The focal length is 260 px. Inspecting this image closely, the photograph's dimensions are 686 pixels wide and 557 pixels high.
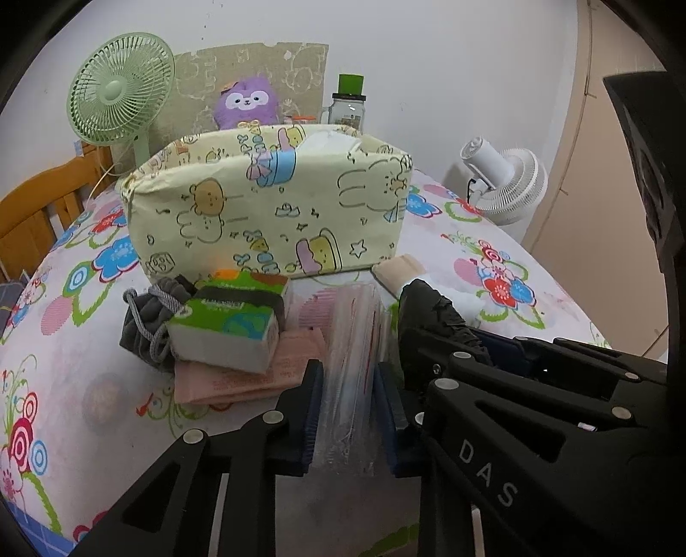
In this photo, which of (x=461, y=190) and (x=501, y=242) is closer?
(x=501, y=242)

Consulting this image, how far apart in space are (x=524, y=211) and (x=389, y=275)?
0.64 m

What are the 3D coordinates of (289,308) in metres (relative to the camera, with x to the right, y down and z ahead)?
(-0.039, 0.006, 0.179)

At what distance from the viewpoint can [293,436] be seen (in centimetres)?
7.1

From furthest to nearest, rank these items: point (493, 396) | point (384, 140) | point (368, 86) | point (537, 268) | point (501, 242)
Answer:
point (384, 140), point (368, 86), point (501, 242), point (537, 268), point (493, 396)

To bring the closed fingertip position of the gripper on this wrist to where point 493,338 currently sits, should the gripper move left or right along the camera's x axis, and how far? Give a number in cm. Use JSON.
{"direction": "right", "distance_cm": 7.0}

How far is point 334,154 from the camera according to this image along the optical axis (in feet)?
0.46

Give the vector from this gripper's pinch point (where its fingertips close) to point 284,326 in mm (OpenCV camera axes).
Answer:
(-38, -18, 32)

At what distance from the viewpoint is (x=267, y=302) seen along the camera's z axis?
0.452 feet

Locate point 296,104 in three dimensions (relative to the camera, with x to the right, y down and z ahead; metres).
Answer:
(-0.120, -0.472, 0.502)

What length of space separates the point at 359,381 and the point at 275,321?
5.6 cm

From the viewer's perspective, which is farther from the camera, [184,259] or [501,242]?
[501,242]

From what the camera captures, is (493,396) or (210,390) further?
(210,390)

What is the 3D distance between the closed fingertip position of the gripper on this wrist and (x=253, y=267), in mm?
97

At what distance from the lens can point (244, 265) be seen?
0.17 metres

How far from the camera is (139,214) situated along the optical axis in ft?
0.37

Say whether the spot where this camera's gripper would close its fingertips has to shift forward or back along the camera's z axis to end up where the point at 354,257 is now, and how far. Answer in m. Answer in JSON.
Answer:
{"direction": "forward", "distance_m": 0.070}

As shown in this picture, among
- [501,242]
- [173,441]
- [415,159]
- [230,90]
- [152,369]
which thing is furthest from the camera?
[415,159]

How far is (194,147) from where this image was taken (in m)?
0.21

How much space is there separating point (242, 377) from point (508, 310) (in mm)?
213

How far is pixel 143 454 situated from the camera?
93 millimetres

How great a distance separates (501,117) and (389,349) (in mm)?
1000

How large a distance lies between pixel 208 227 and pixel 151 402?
113 mm

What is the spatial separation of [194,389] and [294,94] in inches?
25.61

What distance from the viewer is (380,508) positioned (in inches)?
3.72

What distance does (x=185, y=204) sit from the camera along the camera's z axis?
0.12 meters

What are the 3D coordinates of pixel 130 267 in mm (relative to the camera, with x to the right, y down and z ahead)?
(-211, -31, 195)
